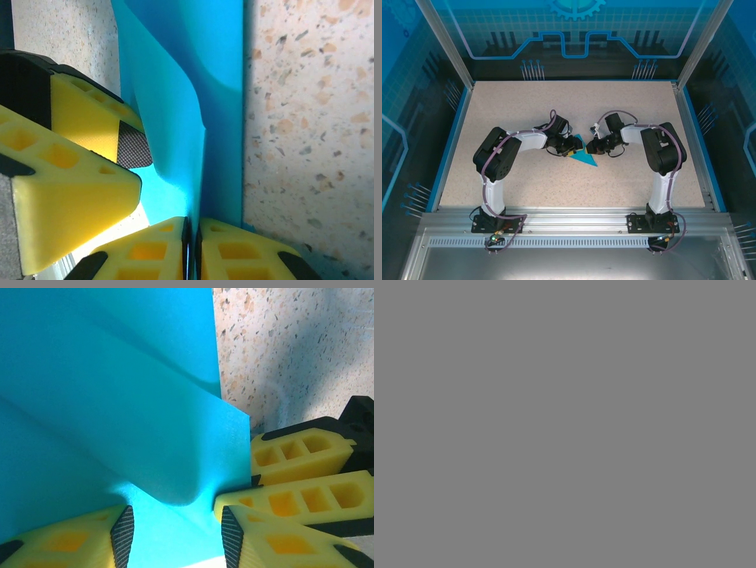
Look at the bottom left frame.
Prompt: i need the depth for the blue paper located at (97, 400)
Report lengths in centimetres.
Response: 6.8 cm

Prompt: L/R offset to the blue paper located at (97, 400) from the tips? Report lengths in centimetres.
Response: 2.2 cm left

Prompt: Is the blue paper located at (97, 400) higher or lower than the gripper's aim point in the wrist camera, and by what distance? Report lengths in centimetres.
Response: 4.8 cm up

